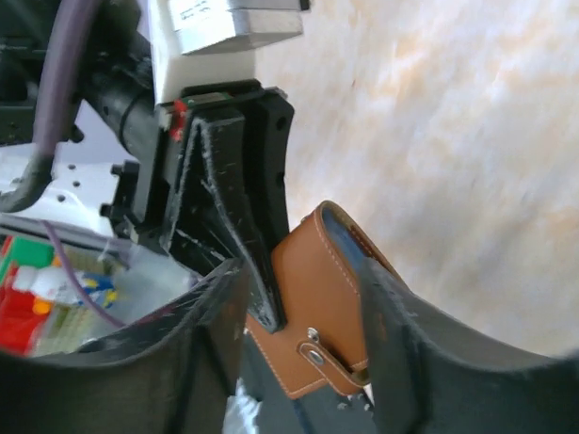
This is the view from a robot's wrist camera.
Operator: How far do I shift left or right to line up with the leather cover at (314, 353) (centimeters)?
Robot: Right 0.6 cm
